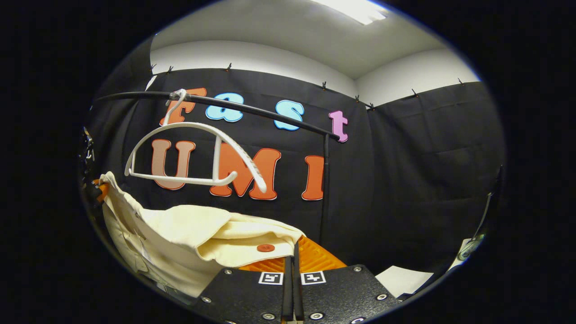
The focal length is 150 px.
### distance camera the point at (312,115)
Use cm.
99.9cm or so.

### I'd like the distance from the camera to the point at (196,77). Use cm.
Close to 70.1cm.

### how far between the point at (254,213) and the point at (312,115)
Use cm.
I'd say 84.1cm.

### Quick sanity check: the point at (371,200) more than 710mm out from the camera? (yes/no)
yes

